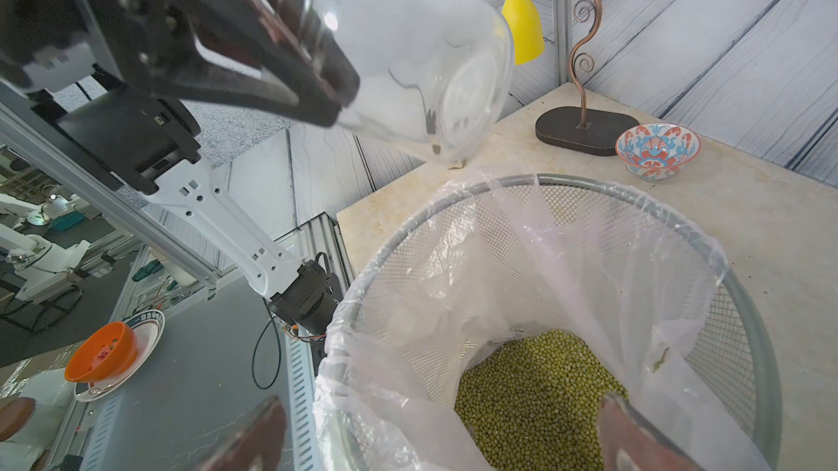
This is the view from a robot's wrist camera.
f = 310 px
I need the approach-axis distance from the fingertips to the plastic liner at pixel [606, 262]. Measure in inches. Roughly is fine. 6 inches.
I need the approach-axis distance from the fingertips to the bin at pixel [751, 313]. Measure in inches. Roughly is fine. 2 inches.
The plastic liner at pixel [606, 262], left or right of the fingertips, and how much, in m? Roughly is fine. 0.13 meters right.
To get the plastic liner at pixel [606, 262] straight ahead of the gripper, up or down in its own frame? Down.
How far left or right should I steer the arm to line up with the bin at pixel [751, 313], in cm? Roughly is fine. 15 centimeters right.
